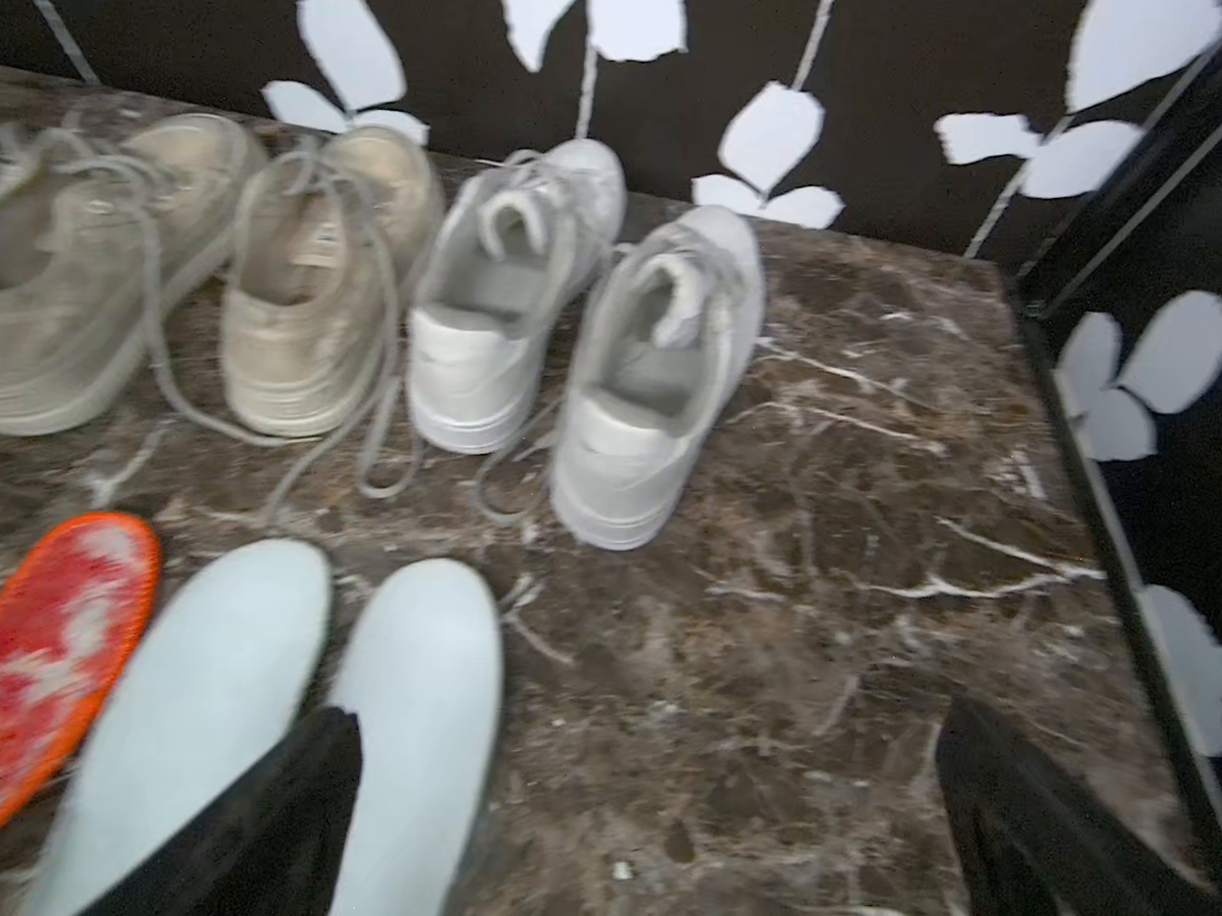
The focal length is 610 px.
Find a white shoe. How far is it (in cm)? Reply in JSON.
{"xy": [531, 229], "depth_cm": 35.4}
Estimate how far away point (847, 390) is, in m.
0.476
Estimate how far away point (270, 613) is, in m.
0.315
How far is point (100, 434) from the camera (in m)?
0.360
